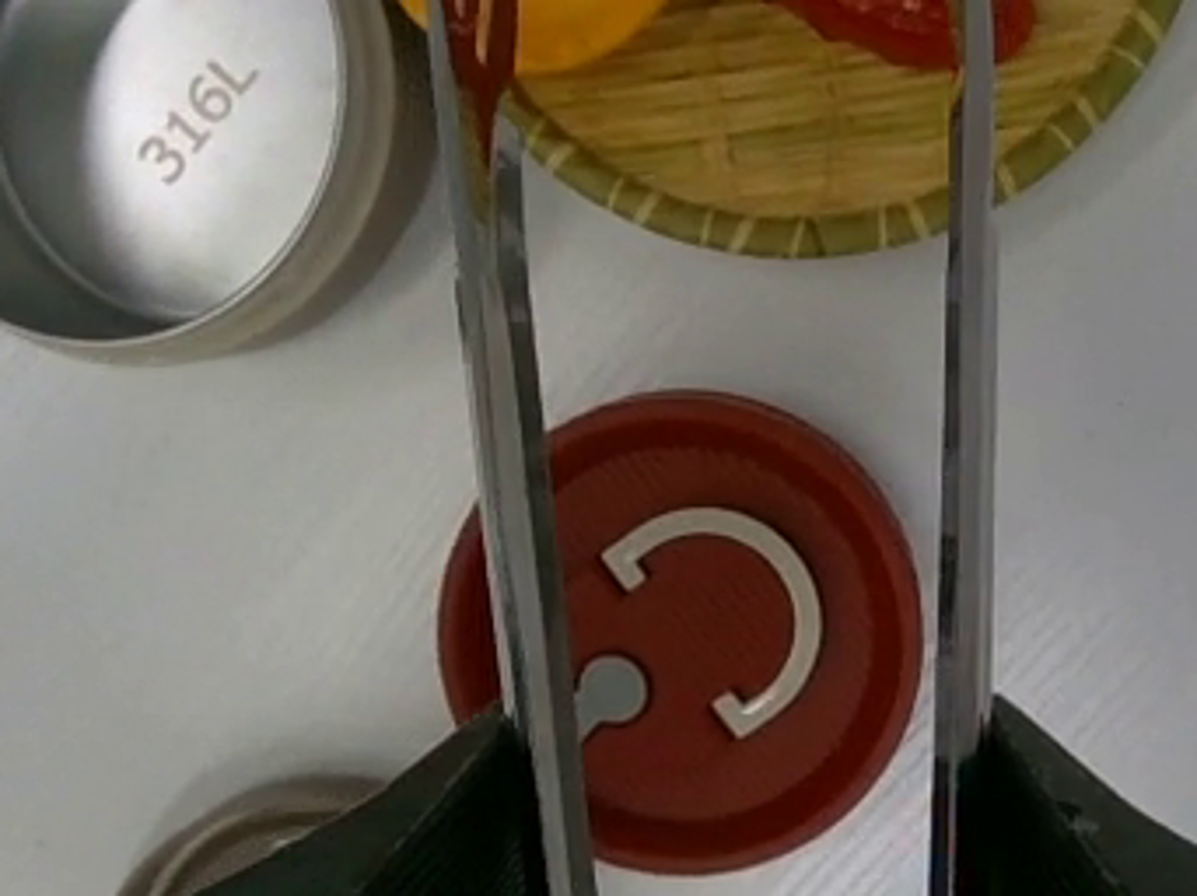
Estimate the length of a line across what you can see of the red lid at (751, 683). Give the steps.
Actual span ≈ 11.0 cm
Endpoints: (719, 395), (771, 854)
Apparent span = √((771 − 719)² + (854 − 395)²) = 462 px
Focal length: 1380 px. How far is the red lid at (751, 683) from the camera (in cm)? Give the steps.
Depth = focal length × actual span / apparent span = 1380 × 11.0 / 462 = 32.9 cm
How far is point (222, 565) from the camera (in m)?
0.342
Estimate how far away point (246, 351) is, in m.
0.333
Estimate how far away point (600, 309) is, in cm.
32.9
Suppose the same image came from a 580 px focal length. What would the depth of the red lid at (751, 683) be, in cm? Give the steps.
Depth = focal length × actual span / apparent span = 580 × 11.0 / 462 = 13.8 cm
